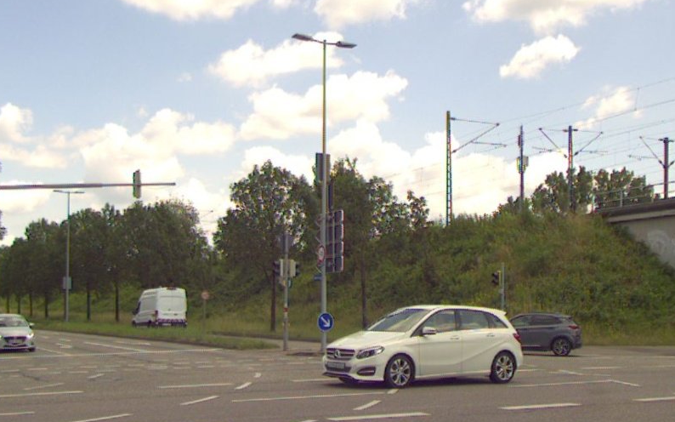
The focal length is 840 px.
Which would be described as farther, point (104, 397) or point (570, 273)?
point (570, 273)

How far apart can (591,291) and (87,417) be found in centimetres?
3386

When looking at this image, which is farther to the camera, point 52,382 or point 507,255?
point 507,255

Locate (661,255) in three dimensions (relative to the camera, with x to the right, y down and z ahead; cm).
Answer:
(1695, 233, 4517)

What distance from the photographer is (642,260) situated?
44.4 metres

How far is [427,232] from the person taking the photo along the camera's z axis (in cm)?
5983

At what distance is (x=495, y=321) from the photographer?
1754 cm

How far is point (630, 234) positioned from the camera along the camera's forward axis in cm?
4714

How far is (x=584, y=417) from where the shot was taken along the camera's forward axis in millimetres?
10720

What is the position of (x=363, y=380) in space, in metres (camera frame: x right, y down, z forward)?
(0.48, 3.16, 16.06)

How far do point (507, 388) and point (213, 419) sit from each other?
6632 millimetres

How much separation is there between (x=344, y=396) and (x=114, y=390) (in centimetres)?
409

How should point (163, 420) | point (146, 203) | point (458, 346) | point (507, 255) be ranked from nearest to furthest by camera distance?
point (163, 420) < point (458, 346) < point (507, 255) < point (146, 203)

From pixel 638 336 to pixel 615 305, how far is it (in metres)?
2.80

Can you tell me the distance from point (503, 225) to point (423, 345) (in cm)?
3723

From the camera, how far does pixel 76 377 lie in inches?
654

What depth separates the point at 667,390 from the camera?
14.5m

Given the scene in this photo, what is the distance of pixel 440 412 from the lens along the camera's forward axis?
10972 mm

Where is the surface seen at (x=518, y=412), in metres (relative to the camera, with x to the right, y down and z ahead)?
(2.39, 2.58, 11.13)

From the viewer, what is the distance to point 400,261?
195 ft

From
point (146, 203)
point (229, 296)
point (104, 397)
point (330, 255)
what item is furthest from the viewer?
point (229, 296)

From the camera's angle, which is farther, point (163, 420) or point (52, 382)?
point (52, 382)

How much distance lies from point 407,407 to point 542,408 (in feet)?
6.29
